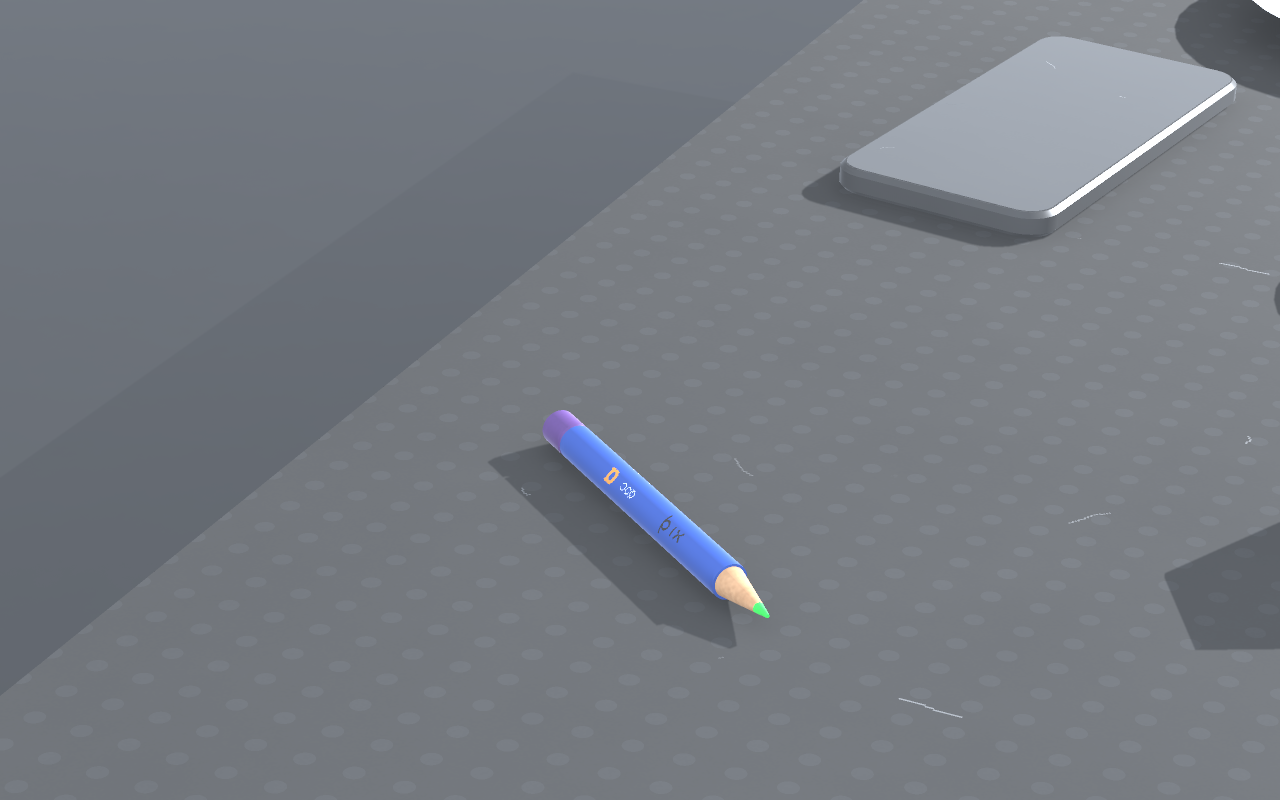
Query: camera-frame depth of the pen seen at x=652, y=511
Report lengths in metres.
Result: 0.74m
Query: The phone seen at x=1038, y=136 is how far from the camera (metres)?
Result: 0.96m
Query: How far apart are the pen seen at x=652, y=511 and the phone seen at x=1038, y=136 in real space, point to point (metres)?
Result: 0.28m
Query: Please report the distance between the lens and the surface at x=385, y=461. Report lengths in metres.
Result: 0.77m
